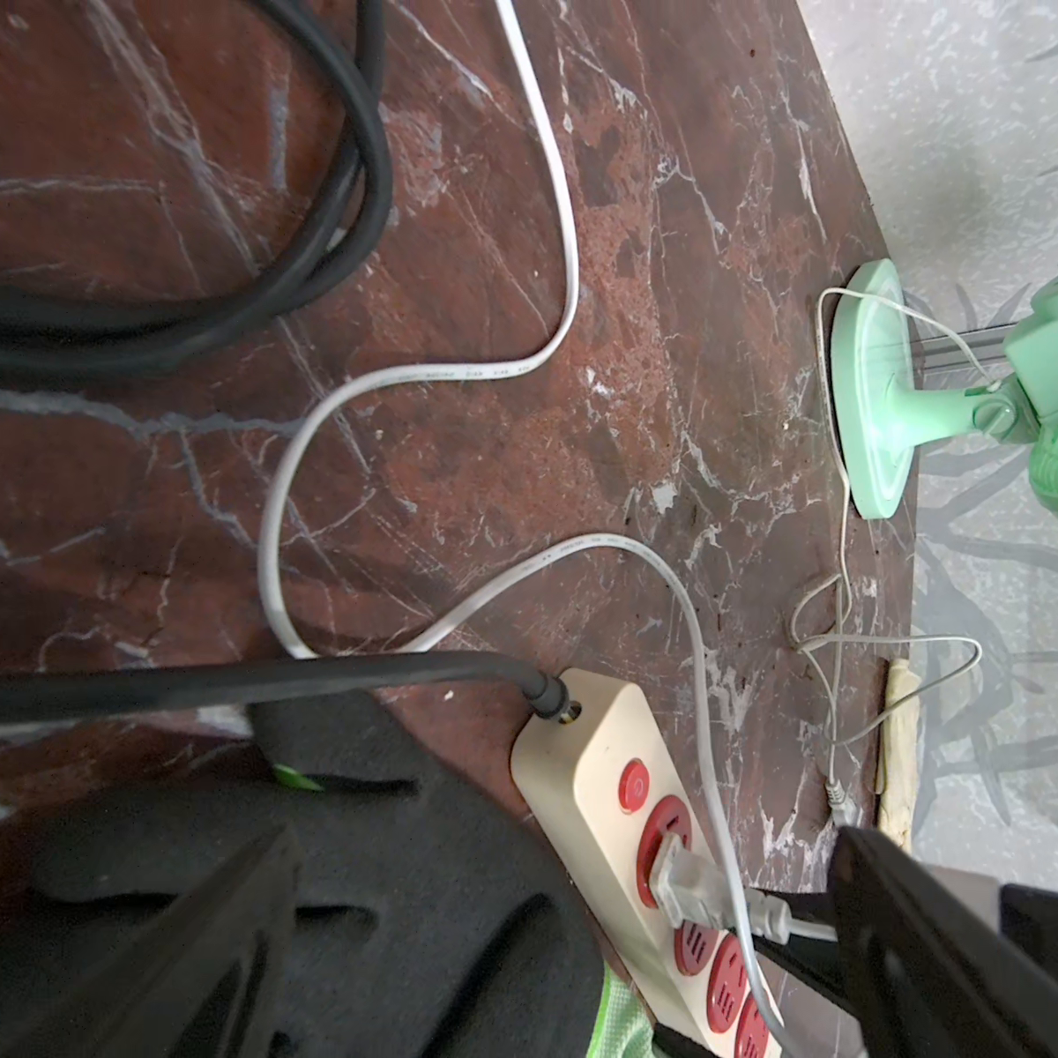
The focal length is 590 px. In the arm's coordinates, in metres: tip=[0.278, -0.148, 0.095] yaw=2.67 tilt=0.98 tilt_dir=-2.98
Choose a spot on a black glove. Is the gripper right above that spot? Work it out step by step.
Black glove: at (362, 897)
Going straight down, the gripper lands at: (327, 762)
Error right in the picture ~ 0.005 m
Error up in the picture ~ -0.029 m
Picture right, in the arm's axes = (cos(yaw), sin(yaw)) = (cos(2.67), sin(2.67)) = (-0.891, 0.454)
Picture up, in the arm's axes = (-sin(yaw), cos(yaw)) = (-0.454, -0.891)
Move = error right * picture right + error up * picture up = 0.005 * (-0.891, 0.454) + (-0.029) * (-0.454, -0.891) = (0.009, 0.028) m
Target = tip + move = (0.278, -0.148) + (0.009, 0.028) = (0.287, -0.120) m
Distance to move = sqrt(0.009**2 + 0.028**2) = 0.029 m
Lined up (within 0.02 m)? 0.029 >= 0.02, so no
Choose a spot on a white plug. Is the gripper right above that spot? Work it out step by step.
White plug: at (681, 885)
Going straight down, the gripper lands at: (327, 762)
Error right in the picture ~ 0.119 m
Error up in the picture ~ -0.064 m
Picture right, in the arm's axes = (cos(yaw), sin(yaw)) = (cos(2.67), sin(2.67)) = (-0.891, 0.454)
Picture up, in the arm's axes = (-sin(yaw), cos(yaw)) = (-0.454, -0.891)
Move = error right * picture right + error up * picture up = 0.119 * (-0.891, 0.454) + (-0.064) * (-0.454, -0.891) = (-0.077, 0.111) m
Target = tip + move = (0.278, -0.148) + (-0.077, 0.111) = (0.201, -0.037) m
Distance to move = sqrt((-0.077)**2 + 0.111**2) = 0.135 m
Lined up (within 0.02 m)? 0.135 >= 0.02, so no
